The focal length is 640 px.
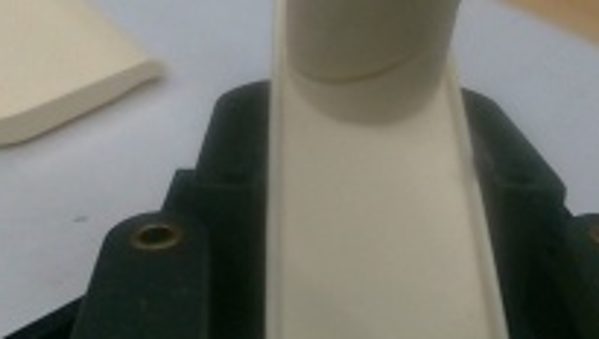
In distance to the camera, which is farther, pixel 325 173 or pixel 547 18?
pixel 547 18

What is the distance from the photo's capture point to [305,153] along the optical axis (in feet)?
0.288

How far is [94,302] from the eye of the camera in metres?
0.063

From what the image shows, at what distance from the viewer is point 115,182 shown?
27.1cm

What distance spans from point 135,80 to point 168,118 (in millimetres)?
26

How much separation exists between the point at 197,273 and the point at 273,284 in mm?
13

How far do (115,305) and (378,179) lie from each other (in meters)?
0.038

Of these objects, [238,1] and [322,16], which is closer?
[322,16]

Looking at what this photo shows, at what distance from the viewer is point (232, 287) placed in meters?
0.080

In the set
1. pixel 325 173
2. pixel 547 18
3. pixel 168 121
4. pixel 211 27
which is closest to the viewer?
pixel 325 173

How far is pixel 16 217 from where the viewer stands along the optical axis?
25.6 cm

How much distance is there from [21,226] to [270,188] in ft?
0.659

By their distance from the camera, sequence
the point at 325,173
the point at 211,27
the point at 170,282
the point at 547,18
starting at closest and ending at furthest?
1. the point at 170,282
2. the point at 325,173
3. the point at 211,27
4. the point at 547,18

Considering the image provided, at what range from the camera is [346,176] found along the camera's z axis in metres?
0.085

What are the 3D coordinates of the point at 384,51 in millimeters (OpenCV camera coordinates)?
(12, -16, 87)

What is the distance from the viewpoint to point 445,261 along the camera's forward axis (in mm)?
77

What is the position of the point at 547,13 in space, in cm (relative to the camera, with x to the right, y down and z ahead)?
(16.0, -10.1, 40.2)

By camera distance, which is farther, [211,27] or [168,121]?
[211,27]

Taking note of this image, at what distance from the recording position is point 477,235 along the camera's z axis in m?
0.079

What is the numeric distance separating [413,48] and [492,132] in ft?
0.055

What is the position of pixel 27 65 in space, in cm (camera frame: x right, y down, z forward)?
(-13.9, -5.3, 32.0)

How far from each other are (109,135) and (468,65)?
7.40 inches

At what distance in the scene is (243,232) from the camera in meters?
0.080
